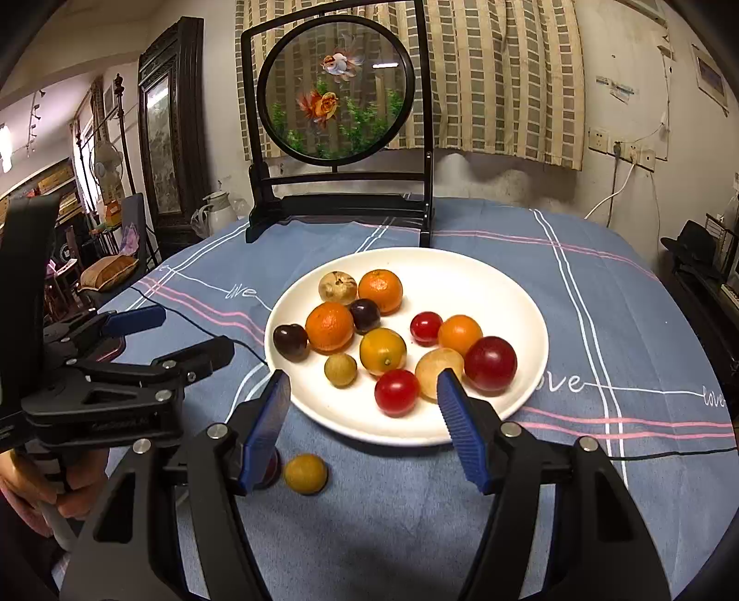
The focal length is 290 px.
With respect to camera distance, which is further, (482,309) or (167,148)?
(167,148)

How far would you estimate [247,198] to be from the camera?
139.2 cm

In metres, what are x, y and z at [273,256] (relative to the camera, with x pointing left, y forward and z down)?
(0.149, 0.437, -0.073)

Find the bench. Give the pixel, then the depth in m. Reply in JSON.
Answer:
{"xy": [370, 532], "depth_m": 0.129}

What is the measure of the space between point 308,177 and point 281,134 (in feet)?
0.35

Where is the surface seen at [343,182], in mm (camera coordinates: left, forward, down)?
(97, 1166, -523)

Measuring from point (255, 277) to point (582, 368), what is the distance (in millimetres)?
418

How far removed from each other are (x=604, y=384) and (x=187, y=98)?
1848mm

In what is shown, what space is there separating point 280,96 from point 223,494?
577 mm

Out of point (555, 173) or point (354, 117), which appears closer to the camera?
point (354, 117)

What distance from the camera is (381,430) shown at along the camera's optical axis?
0.592 ft

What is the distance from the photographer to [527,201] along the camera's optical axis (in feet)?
3.03

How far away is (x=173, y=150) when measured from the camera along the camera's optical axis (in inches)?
44.67

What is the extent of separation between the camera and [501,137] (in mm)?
796

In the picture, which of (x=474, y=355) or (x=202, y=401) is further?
(x=202, y=401)

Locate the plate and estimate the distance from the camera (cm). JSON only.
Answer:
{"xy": [508, 287], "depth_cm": 27.5}

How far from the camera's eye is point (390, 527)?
0.13m

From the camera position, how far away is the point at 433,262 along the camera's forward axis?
0.34 metres

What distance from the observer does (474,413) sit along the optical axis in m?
0.08
